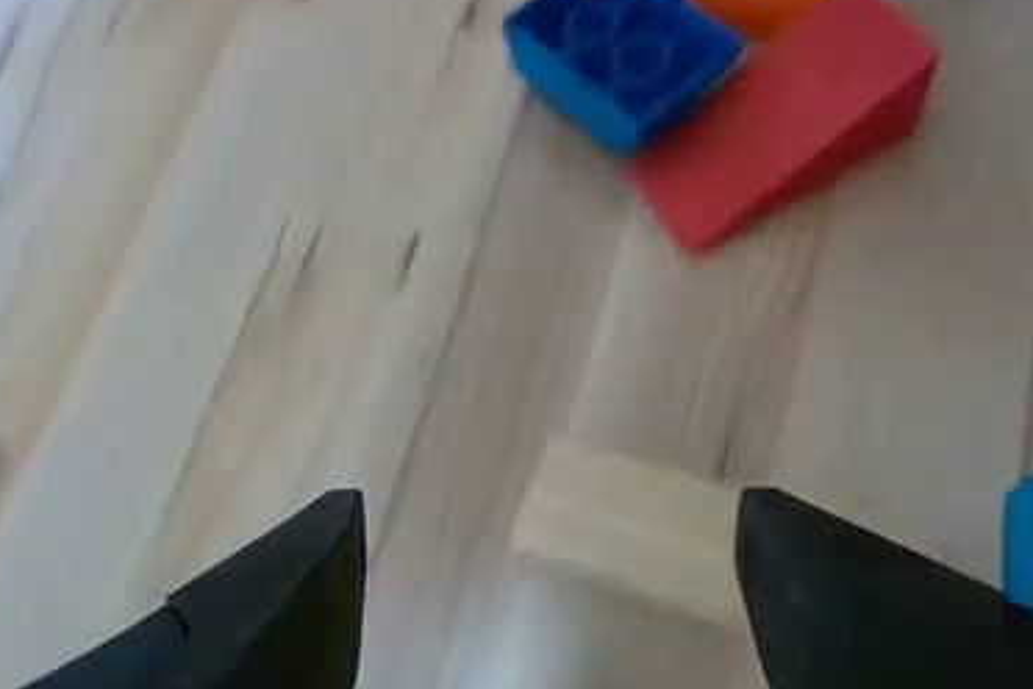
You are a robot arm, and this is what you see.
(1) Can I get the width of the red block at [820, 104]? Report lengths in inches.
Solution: 1.3 in
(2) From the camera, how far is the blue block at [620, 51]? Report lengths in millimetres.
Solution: 205 mm
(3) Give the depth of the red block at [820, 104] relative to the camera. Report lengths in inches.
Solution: 7.5 in
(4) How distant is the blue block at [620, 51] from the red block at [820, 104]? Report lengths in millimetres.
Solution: 46 mm
